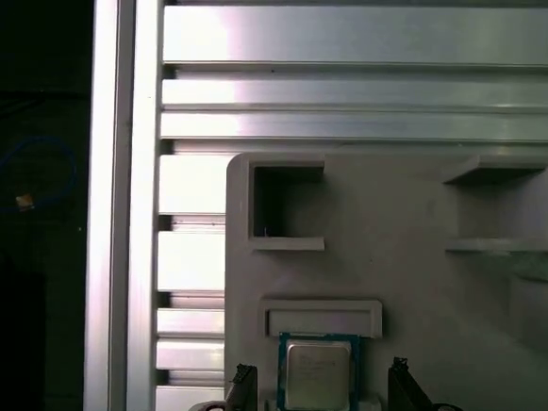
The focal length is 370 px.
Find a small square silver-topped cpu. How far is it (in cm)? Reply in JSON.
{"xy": [319, 372], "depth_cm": 16.9}
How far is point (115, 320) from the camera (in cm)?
19.4
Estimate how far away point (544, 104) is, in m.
0.193
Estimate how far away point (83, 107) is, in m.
1.067
